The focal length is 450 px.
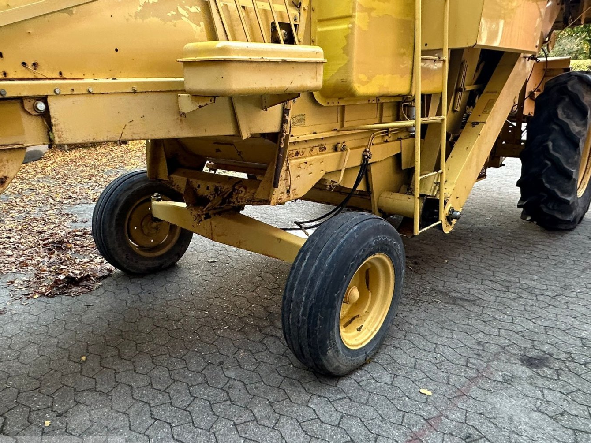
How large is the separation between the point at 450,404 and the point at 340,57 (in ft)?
6.55

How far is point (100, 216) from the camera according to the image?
3692mm

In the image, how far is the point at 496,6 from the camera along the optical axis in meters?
3.11

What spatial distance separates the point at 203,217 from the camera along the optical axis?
3.24m

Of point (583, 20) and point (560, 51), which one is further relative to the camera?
point (560, 51)

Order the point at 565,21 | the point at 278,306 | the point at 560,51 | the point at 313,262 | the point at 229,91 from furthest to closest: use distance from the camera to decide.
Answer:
the point at 560,51
the point at 565,21
the point at 278,306
the point at 313,262
the point at 229,91

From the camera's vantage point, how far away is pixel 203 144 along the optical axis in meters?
3.11

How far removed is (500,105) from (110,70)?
3222 millimetres

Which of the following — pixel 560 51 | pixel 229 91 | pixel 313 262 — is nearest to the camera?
pixel 229 91

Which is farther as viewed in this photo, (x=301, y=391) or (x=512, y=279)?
(x=512, y=279)

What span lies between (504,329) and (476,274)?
99cm

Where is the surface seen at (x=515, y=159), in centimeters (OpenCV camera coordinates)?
(523, -146, 1106)

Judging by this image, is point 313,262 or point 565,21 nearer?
point 313,262

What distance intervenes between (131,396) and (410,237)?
334 centimetres

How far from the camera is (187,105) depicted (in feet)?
6.65

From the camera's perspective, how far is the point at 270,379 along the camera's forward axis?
2694 mm

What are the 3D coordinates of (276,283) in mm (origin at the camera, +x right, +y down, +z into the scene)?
(-172, 552, 4000)

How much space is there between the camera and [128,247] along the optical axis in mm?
3852

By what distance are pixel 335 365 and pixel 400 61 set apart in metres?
1.84

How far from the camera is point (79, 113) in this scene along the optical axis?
5.90 feet

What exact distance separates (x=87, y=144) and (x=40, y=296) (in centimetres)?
241

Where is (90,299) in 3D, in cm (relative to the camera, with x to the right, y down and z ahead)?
(-168, 64, 366)

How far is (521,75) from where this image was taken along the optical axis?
404 cm
